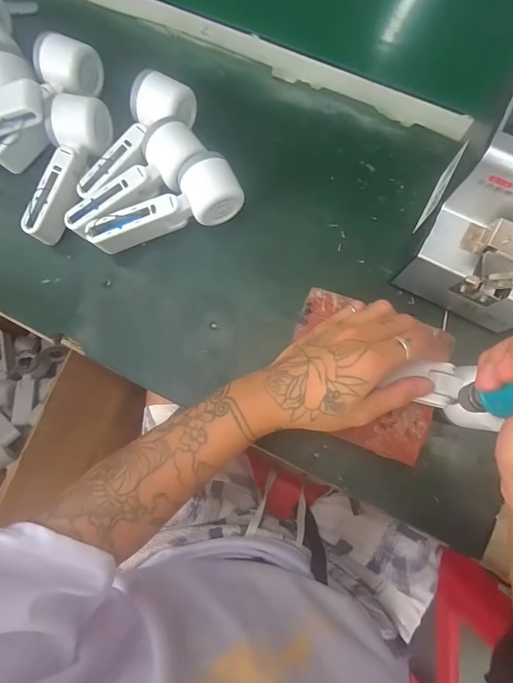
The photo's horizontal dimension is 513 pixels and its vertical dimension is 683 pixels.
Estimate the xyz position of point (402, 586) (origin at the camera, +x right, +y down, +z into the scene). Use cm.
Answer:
(19.7, 33.1, 49.3)

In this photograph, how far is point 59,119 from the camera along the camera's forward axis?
392 millimetres

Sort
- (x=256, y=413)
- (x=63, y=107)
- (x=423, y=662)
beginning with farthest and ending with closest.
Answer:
(x=423, y=662), (x=63, y=107), (x=256, y=413)

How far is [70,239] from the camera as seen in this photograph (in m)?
0.426

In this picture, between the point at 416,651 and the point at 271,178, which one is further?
the point at 416,651

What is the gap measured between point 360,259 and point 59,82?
39.9 cm

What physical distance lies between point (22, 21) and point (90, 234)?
1.184 ft

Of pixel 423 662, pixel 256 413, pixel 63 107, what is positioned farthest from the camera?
pixel 423 662

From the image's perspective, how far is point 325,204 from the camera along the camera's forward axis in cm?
41.9

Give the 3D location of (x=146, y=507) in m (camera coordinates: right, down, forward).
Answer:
(-0.089, 0.134, 0.294)

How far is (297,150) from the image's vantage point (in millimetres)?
429

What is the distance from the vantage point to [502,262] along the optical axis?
1.024ft

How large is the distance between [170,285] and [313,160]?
0.222 m

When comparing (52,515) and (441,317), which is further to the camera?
(441,317)

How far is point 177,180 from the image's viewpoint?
1.285 feet

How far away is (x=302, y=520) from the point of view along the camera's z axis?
1.731 feet

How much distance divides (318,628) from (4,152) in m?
0.582

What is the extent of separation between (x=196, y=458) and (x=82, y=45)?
47.0cm

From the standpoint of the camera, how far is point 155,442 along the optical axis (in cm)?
30.6

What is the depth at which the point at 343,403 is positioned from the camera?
0.920ft

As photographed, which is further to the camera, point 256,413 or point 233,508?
point 233,508

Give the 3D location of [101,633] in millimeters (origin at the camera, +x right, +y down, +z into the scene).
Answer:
(-132, 248, 311)

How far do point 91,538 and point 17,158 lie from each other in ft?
1.383
